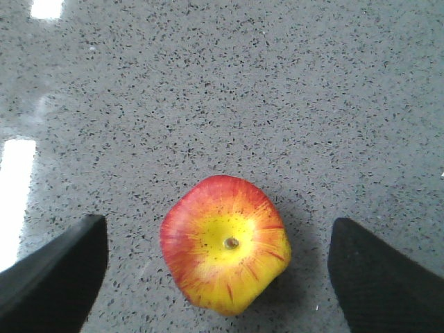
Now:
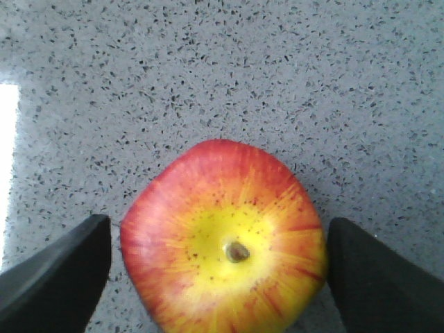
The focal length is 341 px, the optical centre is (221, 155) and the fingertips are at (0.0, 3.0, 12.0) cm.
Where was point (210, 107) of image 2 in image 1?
[215, 156]
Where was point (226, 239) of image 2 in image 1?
[224, 236]
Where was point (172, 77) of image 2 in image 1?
[188, 136]
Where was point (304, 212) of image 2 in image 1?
[272, 218]
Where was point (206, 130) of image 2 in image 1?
[212, 172]
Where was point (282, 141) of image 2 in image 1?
[266, 180]
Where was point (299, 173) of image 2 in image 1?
[279, 203]
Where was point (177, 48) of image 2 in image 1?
[192, 116]
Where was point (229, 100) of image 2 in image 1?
[229, 151]
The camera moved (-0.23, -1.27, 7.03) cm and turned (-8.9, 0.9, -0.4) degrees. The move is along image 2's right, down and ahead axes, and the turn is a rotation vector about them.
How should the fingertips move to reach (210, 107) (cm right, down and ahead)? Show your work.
Match in image 1: (215, 156)
Lens distortion: small
With the camera's turn undone = (215, 156) rotated by (8.9, -0.9, 0.4) degrees = (210, 103)
Parallax in y = 103 - 107 = -4 px, too small to triangulate
Depth ≈ 16.7 cm
Right of the camera = (x - centre x) × depth / focal length = (210 - 221) × 16.7 / 341 = -0.5 cm
Down from the camera = (y - centre y) × depth / focal length = (107 - 155) × 16.7 / 341 = -2.4 cm
From the fingertips = (right, down, depth) - fingertips = (-0.5, -2.4, 16.7) - (0.0, 3.0, 12.0) = (-0.5, -5.4, 4.7) cm
Is that point where the fingertips would close? no
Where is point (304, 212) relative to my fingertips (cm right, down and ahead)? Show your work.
Match in image 1: (272, 218)
Lens distortion: small
With the camera's turn undone = (272, 218) rotated by (8.9, -0.9, 0.4) degrees = (265, 165)
Parallax in y = 165 - 212 = -47 px
Pixels from centre = 165 - 155 = 10 px
Depth = (focal length × move down - pixels from centre × move ahead) / parallax = (341 × (-1.27) - 10 × 7.03) / (-47) = (-433.07 - 70.3) / (-47) = -503.37 / (-47) = 10.7 cm
Right of the camera = (x - centre x) × depth / focal length = (304 - 221) × 10.7 / 341 = 2.6 cm
Down from the camera = (y - centre y) × depth / focal length = (212 - 155) × 10.7 / 341 = 1.8 cm
From the fingertips = (right, down, depth) - fingertips = (2.6, 1.8, 10.7) - (0.0, 3.0, 12.0) = (2.6, -1.2, -1.3) cm
Is that point where the fingertips would close? maybe
